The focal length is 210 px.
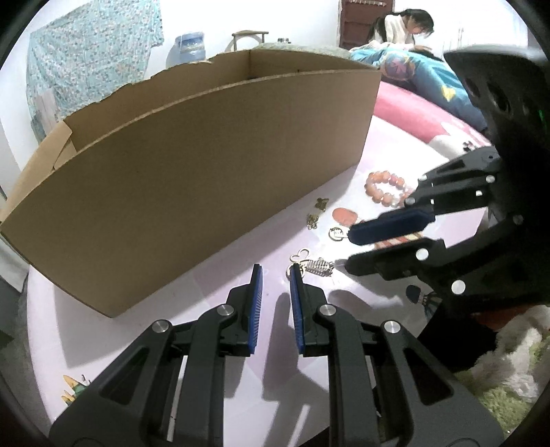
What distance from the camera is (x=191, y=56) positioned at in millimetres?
1256

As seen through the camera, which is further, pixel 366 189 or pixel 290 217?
pixel 366 189

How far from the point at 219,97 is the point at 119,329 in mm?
167

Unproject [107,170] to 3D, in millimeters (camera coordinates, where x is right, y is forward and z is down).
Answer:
(-69, 64, -20)

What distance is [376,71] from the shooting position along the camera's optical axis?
0.462 ft

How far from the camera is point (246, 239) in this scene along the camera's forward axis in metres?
0.163

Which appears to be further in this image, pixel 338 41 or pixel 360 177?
pixel 338 41

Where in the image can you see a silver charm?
(311,263)

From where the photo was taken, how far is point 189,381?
4.3cm

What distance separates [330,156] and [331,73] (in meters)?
0.079

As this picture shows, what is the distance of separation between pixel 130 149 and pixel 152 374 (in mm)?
81

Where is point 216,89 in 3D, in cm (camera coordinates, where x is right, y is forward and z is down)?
(-2.6, 7.6, -5.5)

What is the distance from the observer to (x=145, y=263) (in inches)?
4.32

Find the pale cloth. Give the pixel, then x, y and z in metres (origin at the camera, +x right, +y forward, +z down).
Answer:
[171,309], at (-0.074, 0.125, 0.063)

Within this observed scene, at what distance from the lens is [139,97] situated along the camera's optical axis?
196mm

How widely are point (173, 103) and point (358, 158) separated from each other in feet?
0.683

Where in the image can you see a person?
[407,25]

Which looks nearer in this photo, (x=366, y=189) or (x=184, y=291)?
(x=184, y=291)

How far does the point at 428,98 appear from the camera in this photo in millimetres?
431

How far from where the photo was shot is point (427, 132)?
0.845ft
